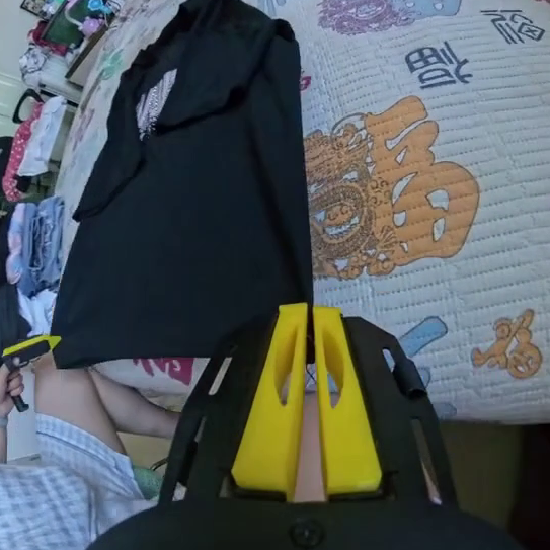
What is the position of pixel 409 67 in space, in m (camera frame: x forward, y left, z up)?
(0.245, -0.135, 0.231)

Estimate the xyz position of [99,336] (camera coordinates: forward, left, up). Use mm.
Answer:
(464, 323, -101)

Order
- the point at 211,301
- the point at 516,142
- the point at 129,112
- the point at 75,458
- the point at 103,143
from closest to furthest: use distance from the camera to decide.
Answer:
the point at 516,142 < the point at 211,301 < the point at 75,458 < the point at 129,112 < the point at 103,143

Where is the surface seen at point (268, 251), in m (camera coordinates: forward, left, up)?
(0.308, 0.007, 0.025)

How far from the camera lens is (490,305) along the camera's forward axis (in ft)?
0.61

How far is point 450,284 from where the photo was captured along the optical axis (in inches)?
8.10

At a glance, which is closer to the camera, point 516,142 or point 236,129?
point 516,142

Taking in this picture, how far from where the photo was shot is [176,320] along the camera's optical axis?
0.37 metres

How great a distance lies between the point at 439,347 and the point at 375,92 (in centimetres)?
26.5

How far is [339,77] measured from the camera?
28.8 cm

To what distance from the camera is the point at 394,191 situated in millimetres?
239

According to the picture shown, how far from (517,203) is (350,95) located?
0.665 ft

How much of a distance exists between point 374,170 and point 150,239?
33.4 cm

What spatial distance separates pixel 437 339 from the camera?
0.21 meters

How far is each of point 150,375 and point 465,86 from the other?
22.68 inches

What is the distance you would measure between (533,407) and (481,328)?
0.330 feet

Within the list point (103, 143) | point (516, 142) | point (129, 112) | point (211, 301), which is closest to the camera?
point (516, 142)

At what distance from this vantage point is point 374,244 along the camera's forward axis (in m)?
0.24

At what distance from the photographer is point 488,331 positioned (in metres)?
0.18

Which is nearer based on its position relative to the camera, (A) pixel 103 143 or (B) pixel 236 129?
(B) pixel 236 129

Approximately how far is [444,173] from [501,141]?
0.220ft

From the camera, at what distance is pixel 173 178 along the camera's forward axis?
1.370ft

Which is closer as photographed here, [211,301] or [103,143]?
[211,301]
